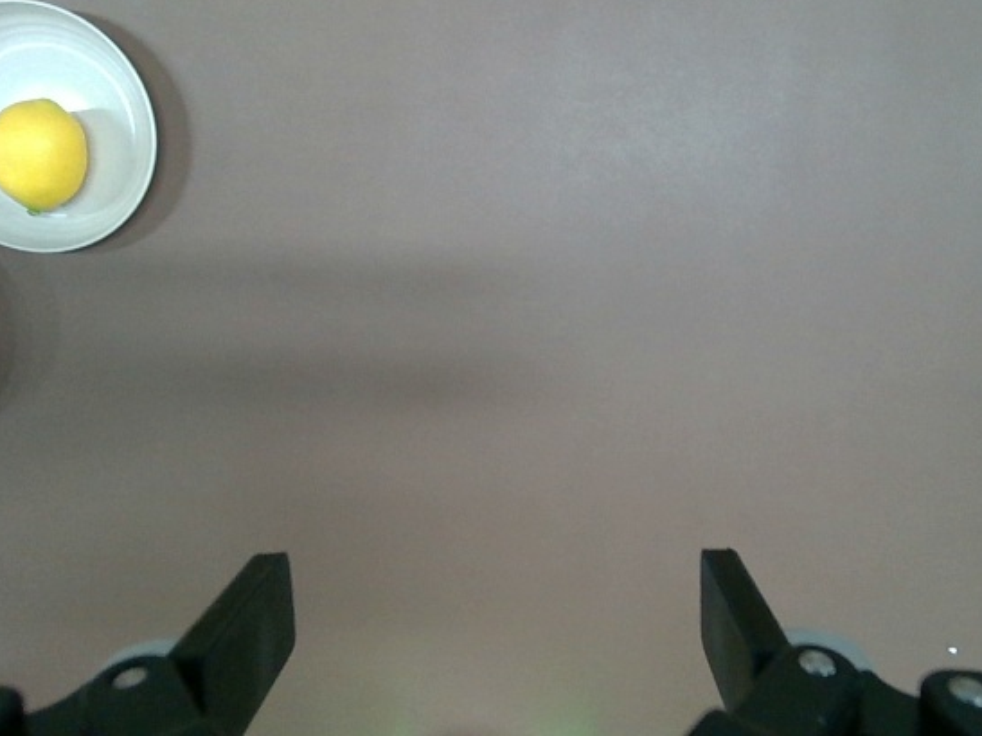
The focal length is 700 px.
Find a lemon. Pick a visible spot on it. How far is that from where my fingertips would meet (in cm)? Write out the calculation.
Where the fingertips would meet: pixel (498, 560), depth ≈ 16.4 cm
Lemon: pixel (38, 155), depth ≈ 51.6 cm
Forward = object depth - fingertip depth = 51.6 - 16.4 = 35.2 cm
Right of the fingertips ≈ -36.7 cm
Down from the fingertips ≈ -17.3 cm
Total distance = sqrt(forward^2 + right^2 + down^2) = sqrt(35.2^2 + (-36.7)^2 + (-17.3)^2) = 53.7 cm
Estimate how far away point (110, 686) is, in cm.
10.1
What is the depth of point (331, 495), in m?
0.632
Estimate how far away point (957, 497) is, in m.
0.645
